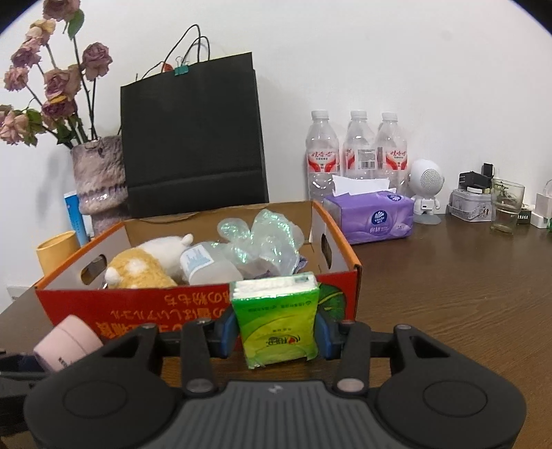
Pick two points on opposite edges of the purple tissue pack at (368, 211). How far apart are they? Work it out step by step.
Physical size ≈ 8.0 cm
Opposite edges: (367, 193), (371, 242)
Apparent size = √((371 − 367)² + (242 − 193)²) = 49 px
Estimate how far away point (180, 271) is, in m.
0.272
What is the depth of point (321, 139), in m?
0.444
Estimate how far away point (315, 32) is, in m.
0.394
